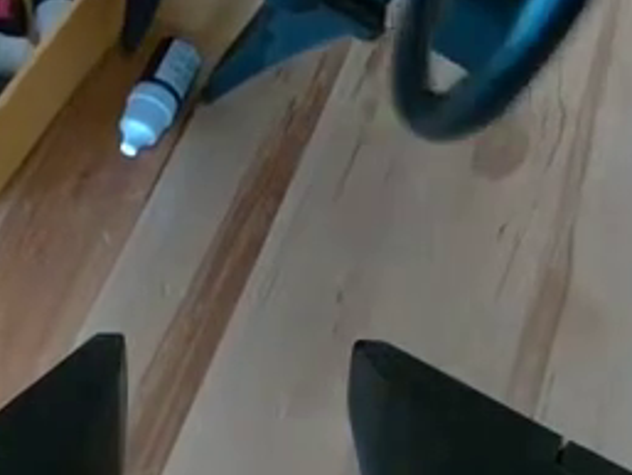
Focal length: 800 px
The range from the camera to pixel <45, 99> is 10.4in.
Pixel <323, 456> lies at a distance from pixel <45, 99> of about 5.9in.
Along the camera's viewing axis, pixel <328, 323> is 10.7in out.
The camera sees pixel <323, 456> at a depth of 9.9in.
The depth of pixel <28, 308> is 10.3in.
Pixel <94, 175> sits 11.3in from the camera.
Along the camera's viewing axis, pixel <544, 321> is 11.1in out.
